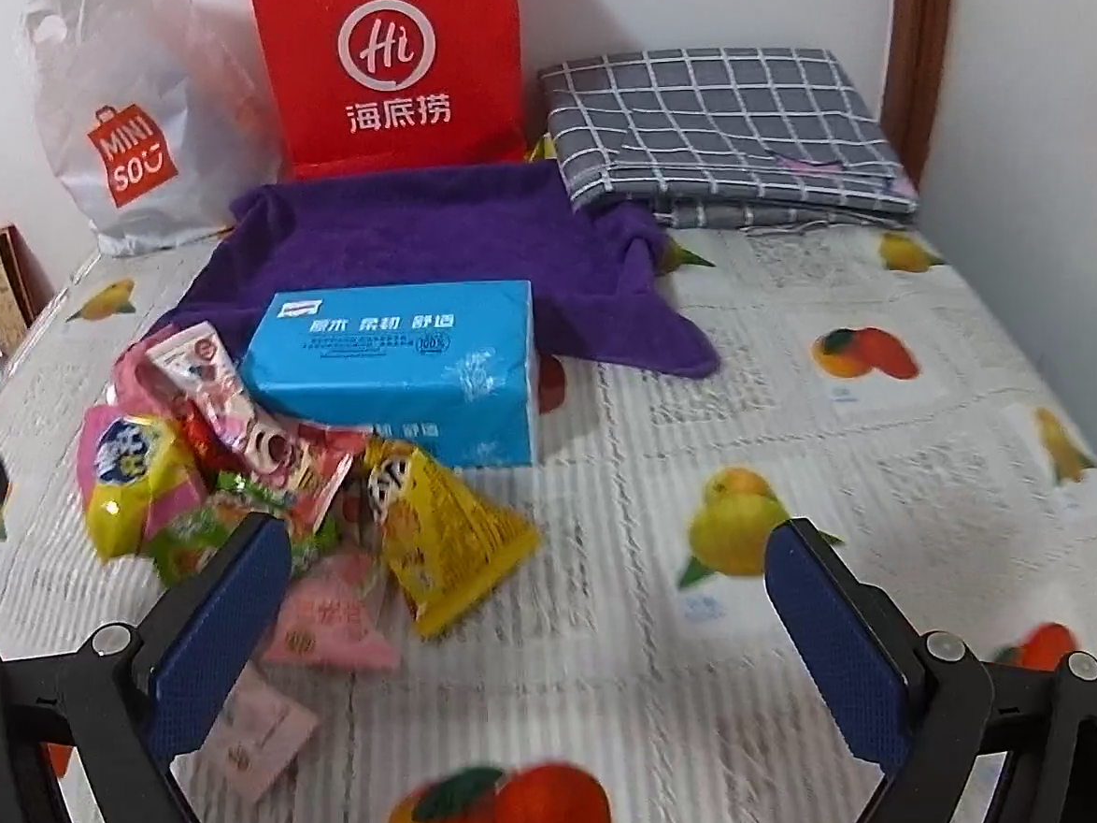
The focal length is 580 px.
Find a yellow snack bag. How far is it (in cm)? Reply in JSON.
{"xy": [446, 544], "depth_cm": 22.7}
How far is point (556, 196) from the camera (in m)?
0.481
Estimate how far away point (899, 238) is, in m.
0.446
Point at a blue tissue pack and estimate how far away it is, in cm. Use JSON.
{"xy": [434, 367], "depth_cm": 26.6}
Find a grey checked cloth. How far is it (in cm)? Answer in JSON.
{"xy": [726, 139], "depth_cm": 47.4}
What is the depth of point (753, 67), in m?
0.521
